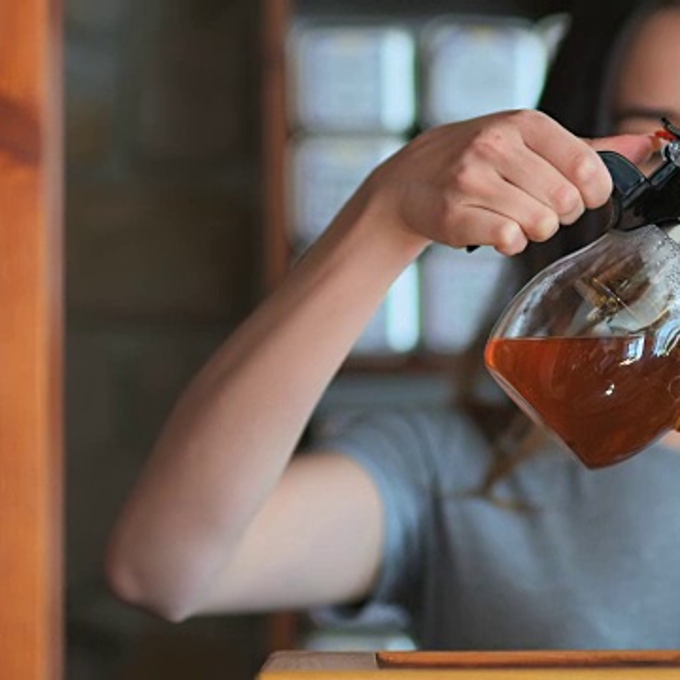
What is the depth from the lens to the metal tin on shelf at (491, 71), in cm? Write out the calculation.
Opposite edges: (423, 67), (546, 67)
Actual span across the view ≈ 16.3 cm
Span in the image = 546 - 423 = 123 px
Focal length ≈ 1620 px
Depth = focal length × actual span / span in the image = 1620 × 16.3 / 123 = 214.7 cm
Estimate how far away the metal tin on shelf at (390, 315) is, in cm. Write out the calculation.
Opposite edges: (415, 262), (357, 356)
Actual span across the view ≈ 14.8 cm
Span in the image = √((415 - 357)² + (356 - 262)²) = 110 px
Depth = focal length × actual span / span in the image = 1620 × 14.8 / 110 = 218.0 cm
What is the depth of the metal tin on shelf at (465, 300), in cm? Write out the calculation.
Opposite edges: (458, 250), (458, 354)
Actual span across the view ≈ 13.8 cm
Span in the image = 354 - 250 = 104 px
Depth = focal length × actual span / span in the image = 1620 × 13.8 / 104 = 215.0 cm
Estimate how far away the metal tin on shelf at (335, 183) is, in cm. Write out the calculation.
Opposite edges: (394, 136), (297, 240)
Actual span across the view ≈ 18.9 cm
Span in the image = √((394 - 297)² + (240 - 136)²) = 142 px
Depth = focal length × actual span / span in the image = 1620 × 18.9 / 142 = 215.6 cm
